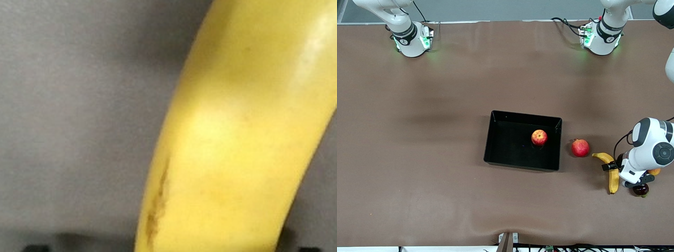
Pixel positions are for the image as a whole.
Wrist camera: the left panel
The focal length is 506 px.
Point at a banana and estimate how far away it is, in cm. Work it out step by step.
Location: (272, 123)
Endpoints: (178, 83), (327, 125)
Size in the image = sqrt((327 - 178)**2 + (125 - 83)**2) = 155 px
Actual size ~ 3.6 cm
Distance = focal length * actual size / size in the image = 506 * 3.6 / 155 = 11.8 cm
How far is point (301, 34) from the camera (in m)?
0.11
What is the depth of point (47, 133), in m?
0.15
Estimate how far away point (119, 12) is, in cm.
14.2
